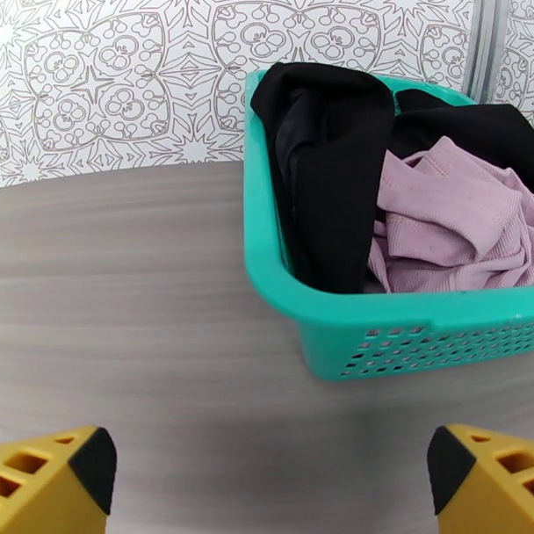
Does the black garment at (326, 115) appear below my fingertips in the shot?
No
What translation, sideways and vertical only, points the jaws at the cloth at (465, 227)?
9.3 centimetres to the right / 2.7 centimetres up
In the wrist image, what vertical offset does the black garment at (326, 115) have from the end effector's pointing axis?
7.3 centimetres up
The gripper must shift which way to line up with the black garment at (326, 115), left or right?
Right
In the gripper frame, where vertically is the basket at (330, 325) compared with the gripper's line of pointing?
1.6 centimetres up
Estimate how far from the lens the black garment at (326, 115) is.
20.9 centimetres
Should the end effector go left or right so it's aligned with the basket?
Right
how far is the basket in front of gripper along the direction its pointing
3.8 centimetres
